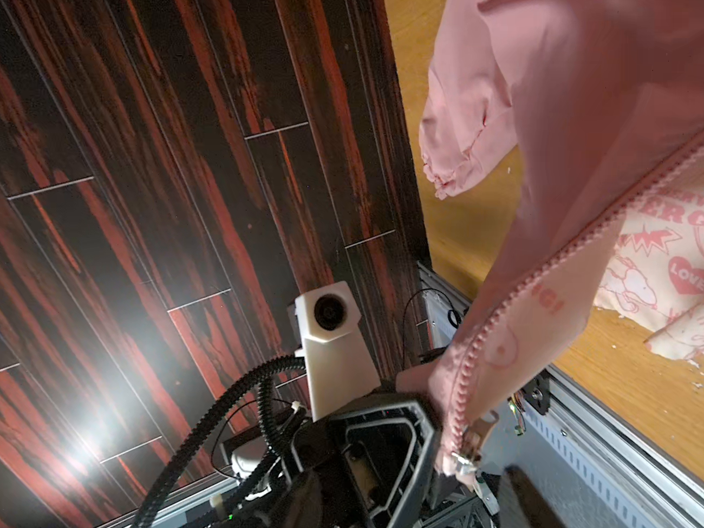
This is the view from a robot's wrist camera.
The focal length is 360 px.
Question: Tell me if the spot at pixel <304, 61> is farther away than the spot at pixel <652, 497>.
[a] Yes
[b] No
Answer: a

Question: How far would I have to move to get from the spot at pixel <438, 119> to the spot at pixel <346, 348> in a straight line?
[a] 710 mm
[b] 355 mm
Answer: b

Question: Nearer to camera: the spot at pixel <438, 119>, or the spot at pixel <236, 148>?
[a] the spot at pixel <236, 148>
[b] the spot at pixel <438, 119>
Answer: b

